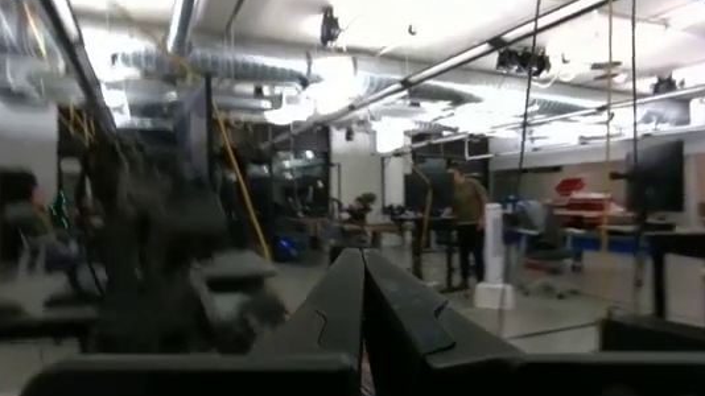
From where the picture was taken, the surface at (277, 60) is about 424.4 cm away.
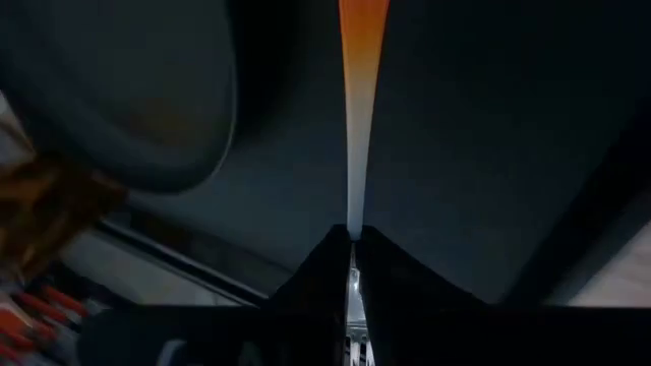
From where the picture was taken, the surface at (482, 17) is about 12.7 cm away.
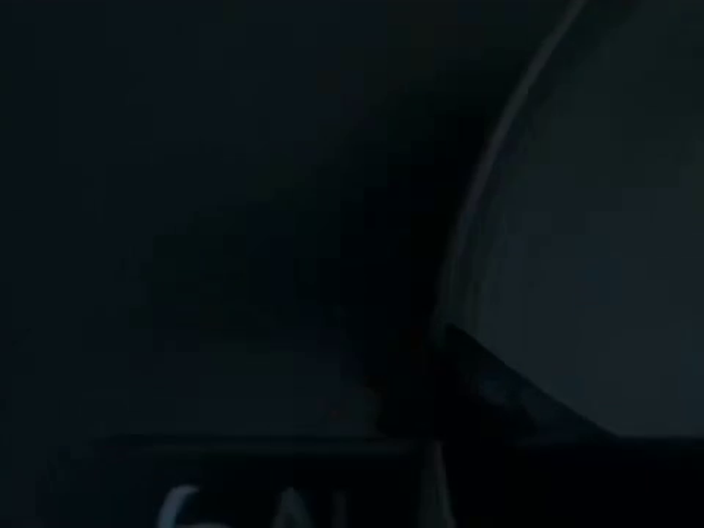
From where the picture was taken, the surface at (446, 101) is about 16.4 cm away.
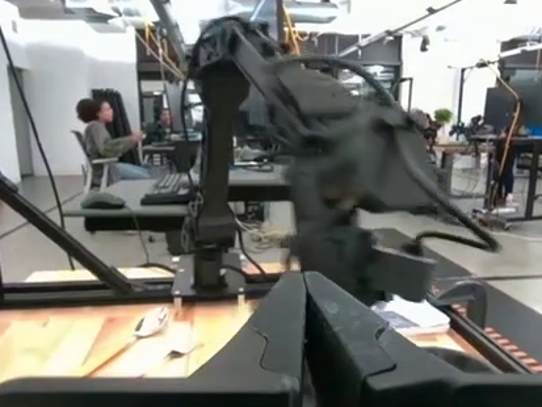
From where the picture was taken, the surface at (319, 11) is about 485.6 cm away.
